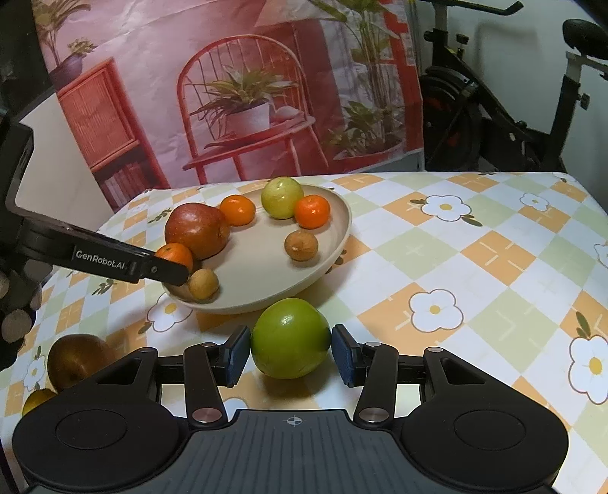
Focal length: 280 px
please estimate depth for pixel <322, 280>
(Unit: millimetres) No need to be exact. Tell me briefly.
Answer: It's about 234 mm away.
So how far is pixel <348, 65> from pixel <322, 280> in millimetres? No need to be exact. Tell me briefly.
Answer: Looks like 917 mm.
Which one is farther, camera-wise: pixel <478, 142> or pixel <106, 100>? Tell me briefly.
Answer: Pixel <478, 142>, by depth.
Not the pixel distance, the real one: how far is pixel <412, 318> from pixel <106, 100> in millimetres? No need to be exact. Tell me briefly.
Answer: roughly 893 mm
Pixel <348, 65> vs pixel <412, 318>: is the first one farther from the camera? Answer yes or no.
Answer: Yes.
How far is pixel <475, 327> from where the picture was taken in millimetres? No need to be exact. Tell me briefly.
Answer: Close to 159 mm.
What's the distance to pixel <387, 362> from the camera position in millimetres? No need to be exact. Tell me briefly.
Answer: Estimated at 86 mm.
